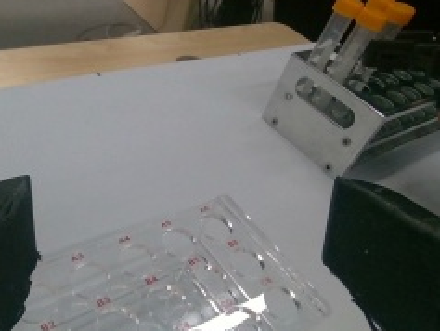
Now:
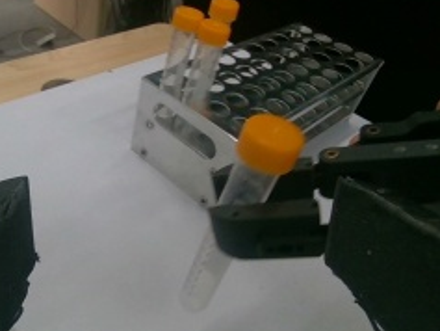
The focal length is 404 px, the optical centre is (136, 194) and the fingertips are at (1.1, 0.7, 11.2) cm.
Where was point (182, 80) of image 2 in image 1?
[327, 61]
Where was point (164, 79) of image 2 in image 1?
[311, 57]
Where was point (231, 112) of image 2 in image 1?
[371, 91]
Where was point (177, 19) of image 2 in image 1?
[340, 5]
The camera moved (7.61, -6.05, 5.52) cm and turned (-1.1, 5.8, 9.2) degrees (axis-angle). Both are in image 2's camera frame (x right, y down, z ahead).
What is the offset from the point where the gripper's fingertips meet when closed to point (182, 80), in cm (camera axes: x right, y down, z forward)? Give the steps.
Same point in image 1: (327, 61)
Lens distortion: small
With the camera's turn undone = (327, 61) rotated by (1.1, -5.8, -9.2) degrees = (257, 33)
Disparity in x = 257 - 182 = 75 px
Pixels from centre = 257 - 136 = 121 px
Depth = (focal length * move right - pixels from centre * move ahead) / disparity = (404 * 7.61 - 121 * 5.52) / 75 = (3074.44 - 667.92) / 75 = 2406.52 / 75 = 32.1 cm
Right of the camera = (x - centre x) * depth / focal length = (182 - 136) * 32.1 / 404 = 3.7 cm
Down from the camera = (y - centre y) * depth / focal length = (80 - 194) * 32.1 / 404 = -9.1 cm
Offset = (right, down, depth) - fingertips = (3.7, -9.1, 32.1) - (1.1, 0.7, 11.2) = (2.6, -9.8, 20.9) cm
Between the fingers? no
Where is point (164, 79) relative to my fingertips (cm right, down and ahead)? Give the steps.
Same point in image 1: (311, 57)
Lens distortion: small
With the camera's turn undone = (311, 57) rotated by (1.1, -5.8, -9.2) degrees = (242, 31)
Disparity in x = 242 - 164 = 78 px
Pixels from centre = 242 - 136 = 106 px
Depth = (focal length * move right - pixels from centre * move ahead) / disparity = (404 * 7.61 - 106 * 5.52) / 78 = (3074.44 - 585.12) / 78 = 2489.32 / 78 = 31.9 cm
Right of the camera = (x - centre x) * depth / focal length = (164 - 136) * 31.9 / 404 = 2.2 cm
Down from the camera = (y - centre y) * depth / focal length = (79 - 194) * 31.9 / 404 = -9.1 cm
Offset = (right, down, depth) - fingertips = (2.2, -9.1, 31.9) - (1.1, 0.7, 11.2) = (1.1, -9.8, 20.7) cm
Between the fingers? no
